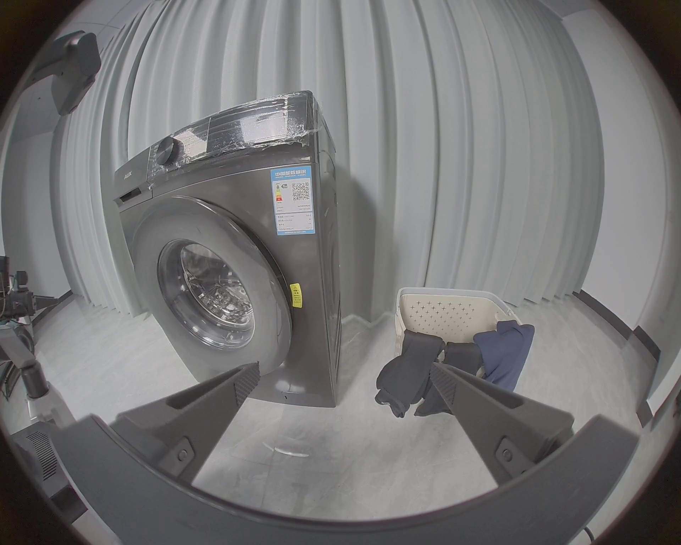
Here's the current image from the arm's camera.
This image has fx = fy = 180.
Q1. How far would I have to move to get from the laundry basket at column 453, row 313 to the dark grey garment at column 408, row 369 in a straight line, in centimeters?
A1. Best guess: 34 cm.

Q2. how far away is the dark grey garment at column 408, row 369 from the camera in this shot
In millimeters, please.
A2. 409 mm from the camera.

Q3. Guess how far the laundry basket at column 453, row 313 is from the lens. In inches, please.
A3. Looks like 24 in.

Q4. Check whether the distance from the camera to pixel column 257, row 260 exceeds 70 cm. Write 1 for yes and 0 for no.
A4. 0

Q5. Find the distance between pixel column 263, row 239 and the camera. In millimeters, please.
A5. The depth is 309 mm.

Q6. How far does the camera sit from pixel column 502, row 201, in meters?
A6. About 0.76 m.

